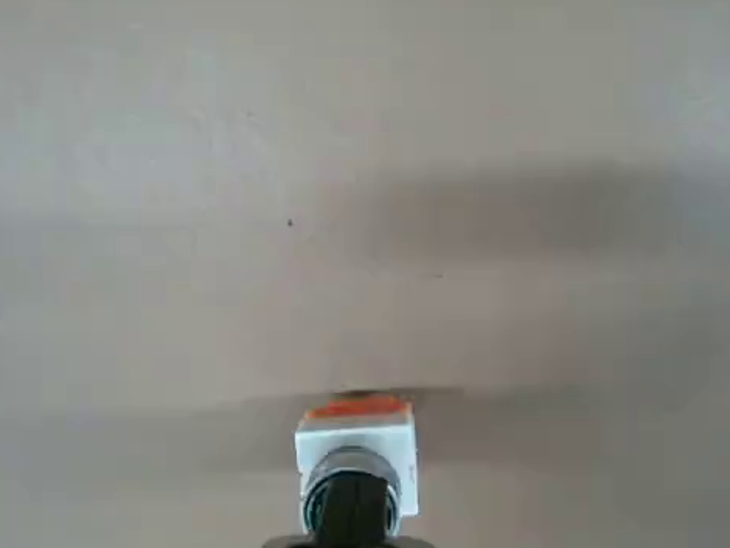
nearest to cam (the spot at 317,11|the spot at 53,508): the spot at 317,11
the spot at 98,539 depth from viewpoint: 240 millimetres
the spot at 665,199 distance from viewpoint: 210 millimetres
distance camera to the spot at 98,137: 217 millimetres
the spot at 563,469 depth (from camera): 227 millimetres
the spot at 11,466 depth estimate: 237 millimetres
